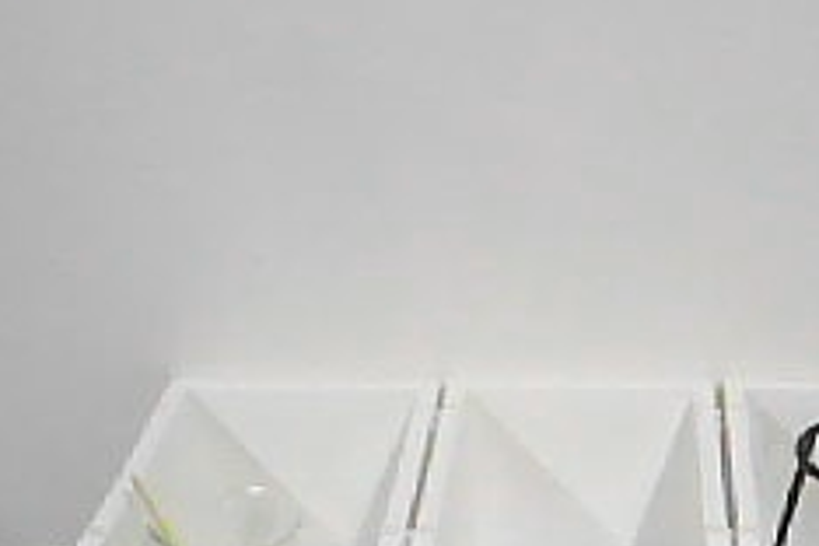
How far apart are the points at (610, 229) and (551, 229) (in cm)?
3.3
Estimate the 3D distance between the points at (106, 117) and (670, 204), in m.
0.31
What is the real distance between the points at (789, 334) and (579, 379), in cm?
12.2
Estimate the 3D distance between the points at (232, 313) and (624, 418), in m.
0.23
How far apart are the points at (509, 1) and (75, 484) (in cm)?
38.7
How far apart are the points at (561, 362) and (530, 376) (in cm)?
2.0
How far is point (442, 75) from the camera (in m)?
0.92
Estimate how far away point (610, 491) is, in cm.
100.9
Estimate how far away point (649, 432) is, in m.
0.99
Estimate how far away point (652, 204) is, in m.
0.95
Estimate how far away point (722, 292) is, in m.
0.97
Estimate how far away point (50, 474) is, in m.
1.02
